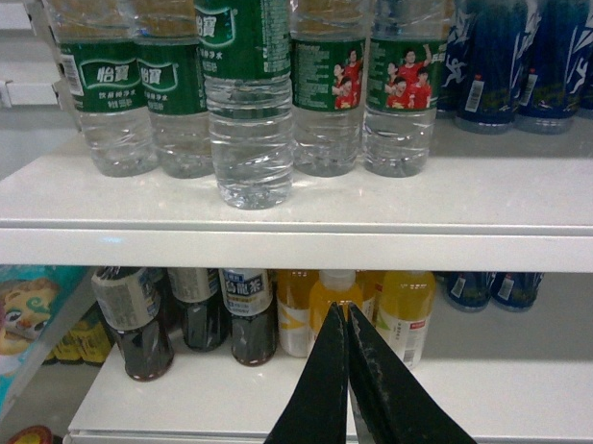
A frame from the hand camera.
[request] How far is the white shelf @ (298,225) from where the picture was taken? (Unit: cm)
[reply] 29.2 cm
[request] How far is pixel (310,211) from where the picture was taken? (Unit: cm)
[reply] 30.7 cm
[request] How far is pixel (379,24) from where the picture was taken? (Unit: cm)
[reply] 30.4 cm
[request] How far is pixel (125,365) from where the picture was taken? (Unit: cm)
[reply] 50.9 cm
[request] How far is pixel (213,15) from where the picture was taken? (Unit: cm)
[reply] 23.5 cm
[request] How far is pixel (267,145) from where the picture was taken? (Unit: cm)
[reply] 28.3 cm
